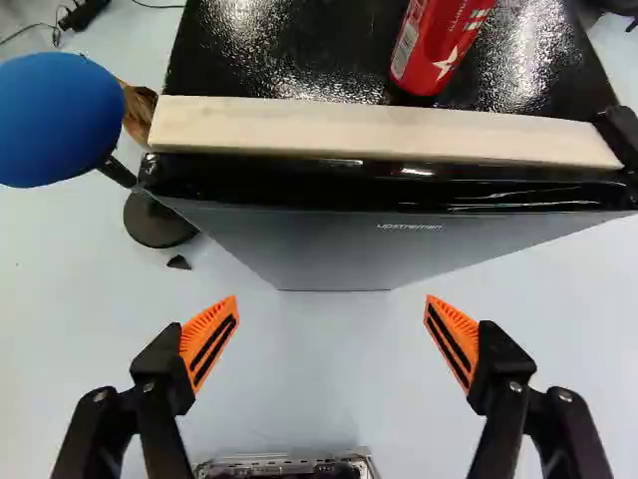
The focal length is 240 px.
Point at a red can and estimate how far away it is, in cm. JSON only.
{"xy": [440, 29], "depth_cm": 16.5}
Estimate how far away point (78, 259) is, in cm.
92.8
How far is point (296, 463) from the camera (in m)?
0.744
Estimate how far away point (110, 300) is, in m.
0.895
